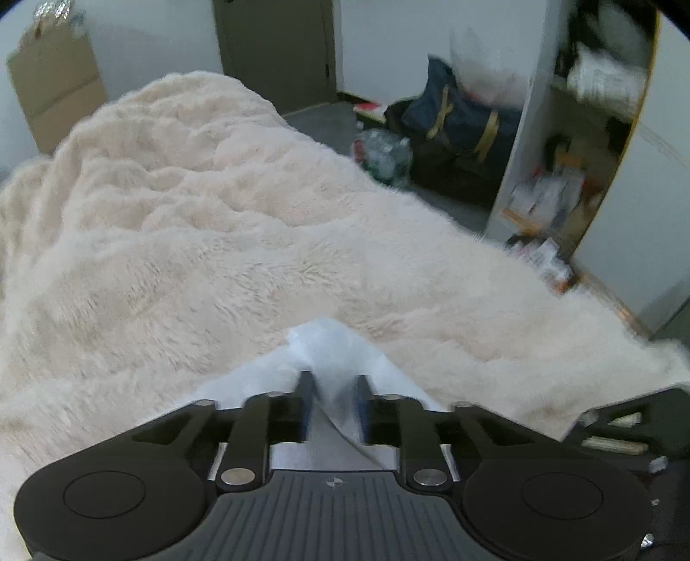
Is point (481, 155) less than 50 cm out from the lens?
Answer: nope
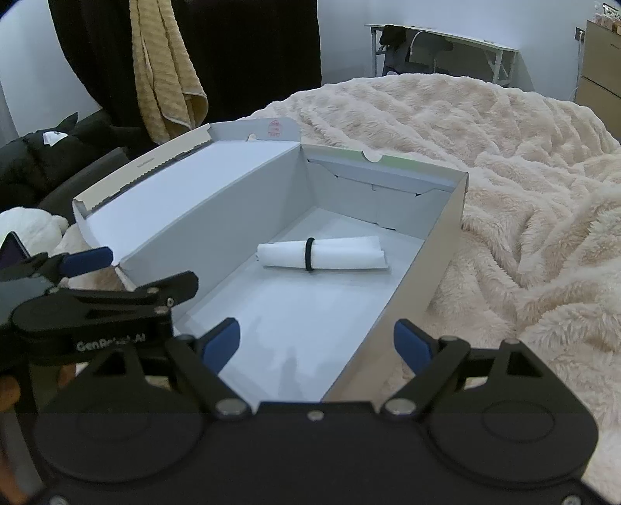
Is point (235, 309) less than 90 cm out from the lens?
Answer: yep
